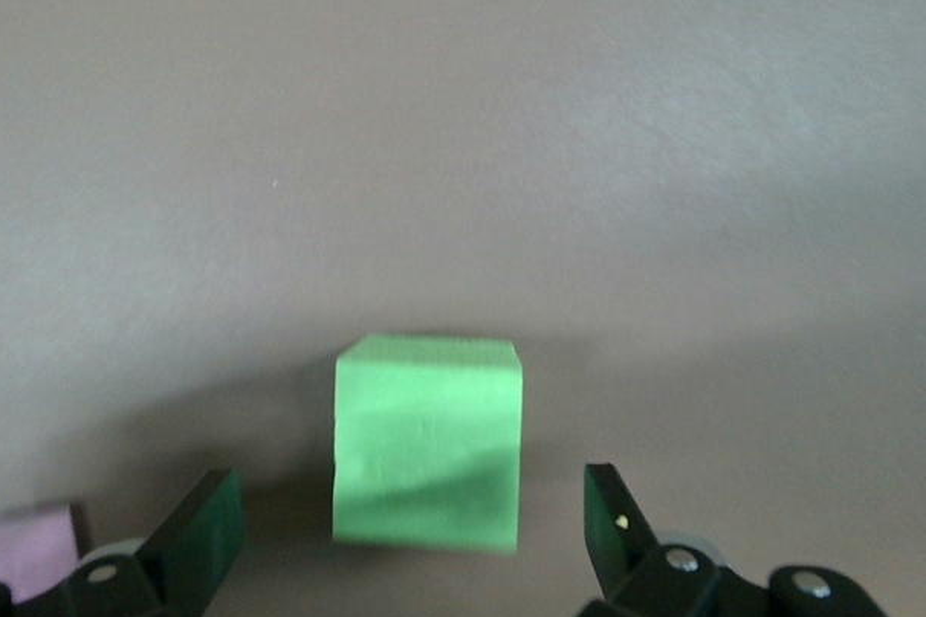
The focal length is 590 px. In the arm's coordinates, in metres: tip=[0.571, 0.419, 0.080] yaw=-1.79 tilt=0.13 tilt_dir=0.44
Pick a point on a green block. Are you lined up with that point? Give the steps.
Green block: at (427, 410)
Where the gripper would land: (425, 441)
Error right in the picture ~ 0.001 m
Error up in the picture ~ 0.010 m
Picture right, in the arm's axes = (cos(yaw), sin(yaw)) = (cos(-1.79), sin(-1.79)) = (-0.217, -0.976)
Picture up, in the arm's axes = (-sin(yaw), cos(yaw)) = (0.976, -0.217)
Move = error right * picture right + error up * picture up = 0.001 * (-0.217, -0.976) + 0.010 * (0.976, -0.217) = (0.010, -0.003) m
Goal = tip + move = (0.571, 0.419) + (0.010, -0.003) = (0.581, 0.416) m
Length of the move = sqrt(0.010**2 + (-0.003)**2) = 0.010 m
Lined up (within 0.02 m)? 0.010 < 0.02, so yes
